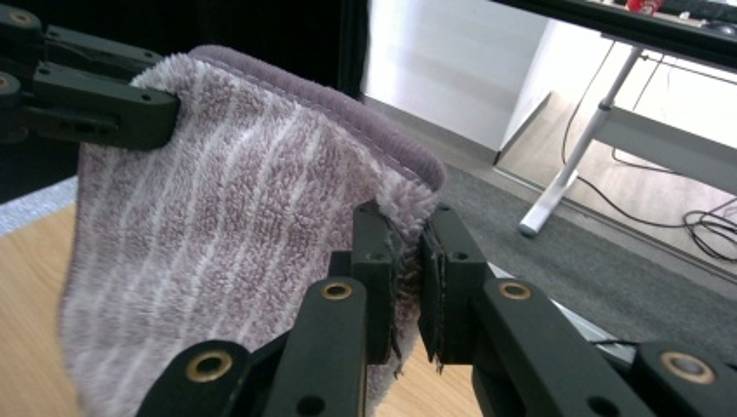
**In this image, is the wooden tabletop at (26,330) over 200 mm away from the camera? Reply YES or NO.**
YES.

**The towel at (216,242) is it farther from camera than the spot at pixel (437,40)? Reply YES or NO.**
NO.

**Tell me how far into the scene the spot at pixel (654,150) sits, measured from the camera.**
Roughly 132.0 cm from the viewpoint.

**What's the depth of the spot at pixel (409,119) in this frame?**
About 176.7 cm from the camera.

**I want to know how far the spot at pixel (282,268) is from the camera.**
Its depth is about 12.1 cm.

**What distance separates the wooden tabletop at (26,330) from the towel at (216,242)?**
About 36.7 cm, straight-line.

